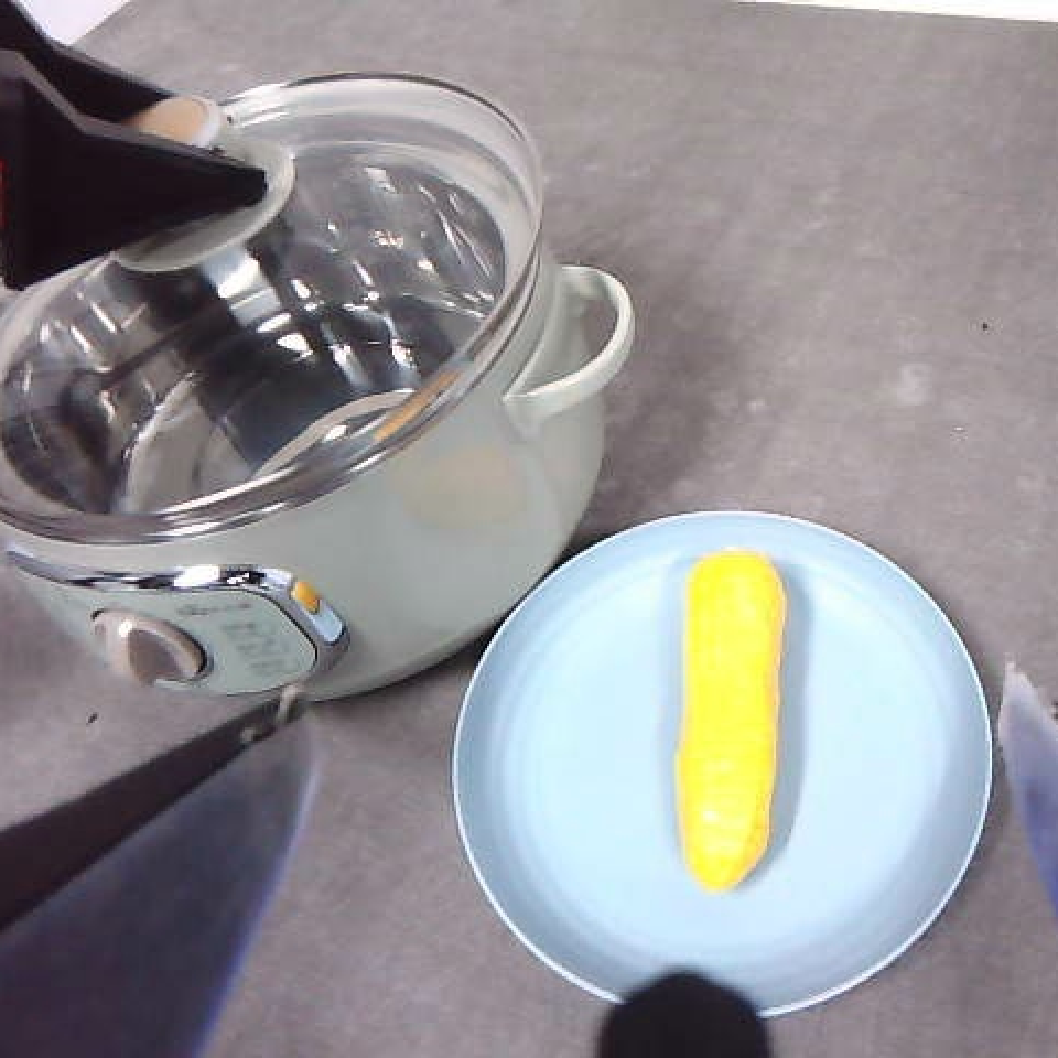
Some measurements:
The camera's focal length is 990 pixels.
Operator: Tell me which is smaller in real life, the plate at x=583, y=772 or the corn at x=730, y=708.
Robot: corn
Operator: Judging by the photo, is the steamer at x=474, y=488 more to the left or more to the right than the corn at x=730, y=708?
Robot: left
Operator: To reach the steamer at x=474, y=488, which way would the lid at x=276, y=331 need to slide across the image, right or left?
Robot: right
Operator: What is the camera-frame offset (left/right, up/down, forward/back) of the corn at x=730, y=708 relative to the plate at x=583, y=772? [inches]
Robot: right: 2.2, up: 1.2 and back: 1.1
